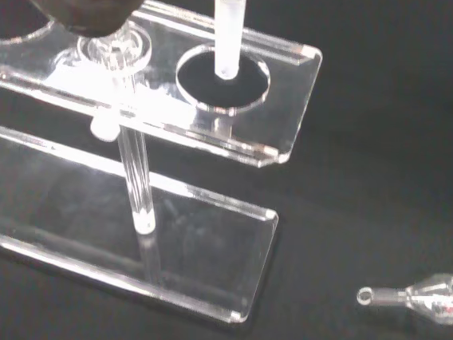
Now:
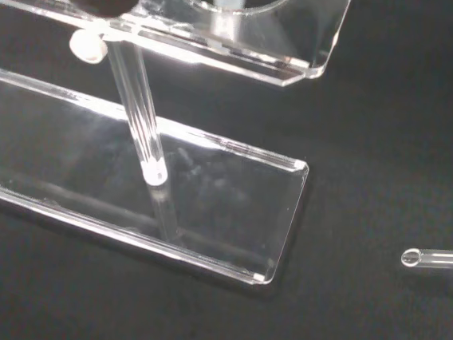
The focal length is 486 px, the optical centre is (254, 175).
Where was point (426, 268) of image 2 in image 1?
[377, 306]
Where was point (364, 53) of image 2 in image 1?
[326, 116]
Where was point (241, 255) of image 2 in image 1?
[219, 296]
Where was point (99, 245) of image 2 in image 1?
[93, 287]
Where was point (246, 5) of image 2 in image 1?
[231, 104]
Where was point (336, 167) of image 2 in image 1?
[302, 216]
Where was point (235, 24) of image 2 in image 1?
[224, 120]
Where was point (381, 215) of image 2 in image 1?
[340, 259]
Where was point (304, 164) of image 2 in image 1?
[274, 214]
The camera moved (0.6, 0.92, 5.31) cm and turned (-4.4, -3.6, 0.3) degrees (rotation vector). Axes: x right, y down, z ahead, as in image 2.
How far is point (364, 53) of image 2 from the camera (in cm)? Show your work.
In image 1: (326, 116)
Lens distortion: small
Corrected for the turn = (326, 116) rotated by (4.4, 3.6, -0.3) degrees = (358, 76)
Parallax in y = 76 - 53 = 23 px
Pixels from centre = 76 - 175 = -99 px
Depth = (focal length · move down - pixels from centre · move ahead) / parallax = (486 · 0.92 - (-99) · 5.31) / 23 = (447.12 - (-525.69)) / 23 = 972.81 / 23 = 42.3 cm
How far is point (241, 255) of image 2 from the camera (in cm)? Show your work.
In image 1: (219, 296)
Lens distortion: small
Corrected for the turn = (219, 296) rotated by (4.4, 3.6, -0.3) degrees = (250, 257)
Parallax in x = 250 - 241 = 9 px, too small to triangulate
Depth by eye ≈ 32.0 cm
